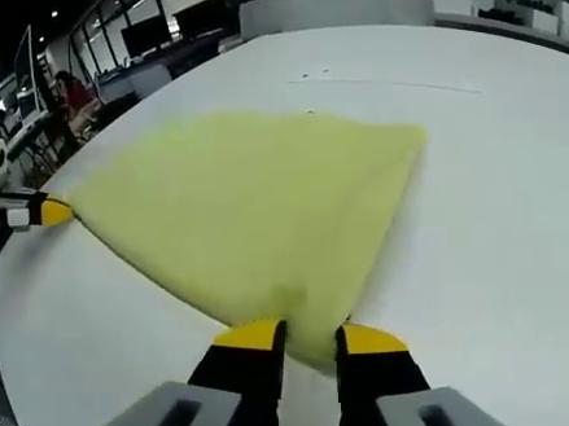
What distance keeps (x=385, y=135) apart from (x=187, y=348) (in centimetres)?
21.5

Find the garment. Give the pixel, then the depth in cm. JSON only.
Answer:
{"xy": [249, 198], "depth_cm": 19.4}

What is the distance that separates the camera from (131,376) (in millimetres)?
126

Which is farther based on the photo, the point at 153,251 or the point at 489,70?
the point at 489,70

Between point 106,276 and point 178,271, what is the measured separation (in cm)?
8.5

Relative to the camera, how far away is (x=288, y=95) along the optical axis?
14.14 inches

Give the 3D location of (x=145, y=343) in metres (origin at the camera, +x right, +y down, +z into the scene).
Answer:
(-0.087, 0.082, 0.141)

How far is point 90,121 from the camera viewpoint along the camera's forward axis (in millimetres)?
2616

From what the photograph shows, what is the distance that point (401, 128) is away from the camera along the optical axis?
0.716 ft

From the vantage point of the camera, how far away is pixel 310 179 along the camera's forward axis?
0.19 meters

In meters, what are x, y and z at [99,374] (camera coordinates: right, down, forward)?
(-0.125, 0.109, 0.127)

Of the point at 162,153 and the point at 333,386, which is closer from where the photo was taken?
the point at 333,386

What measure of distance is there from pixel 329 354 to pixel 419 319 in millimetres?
48

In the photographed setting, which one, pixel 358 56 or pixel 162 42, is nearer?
pixel 358 56

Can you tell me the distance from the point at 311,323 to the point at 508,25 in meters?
2.12

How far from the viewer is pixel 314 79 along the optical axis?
0.39 metres

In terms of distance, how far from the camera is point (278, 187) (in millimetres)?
195

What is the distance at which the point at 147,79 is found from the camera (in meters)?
1.89
